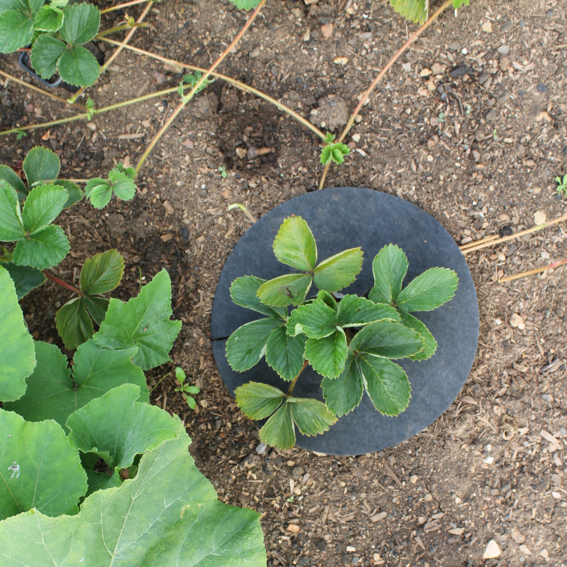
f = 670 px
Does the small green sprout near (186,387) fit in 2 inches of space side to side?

yep

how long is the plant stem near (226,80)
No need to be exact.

about 12 inches

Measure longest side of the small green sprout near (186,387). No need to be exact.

about 2 inches

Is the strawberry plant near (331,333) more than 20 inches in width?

nope

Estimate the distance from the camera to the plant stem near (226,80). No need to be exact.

about 32 inches

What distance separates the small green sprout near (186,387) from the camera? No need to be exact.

about 32 inches

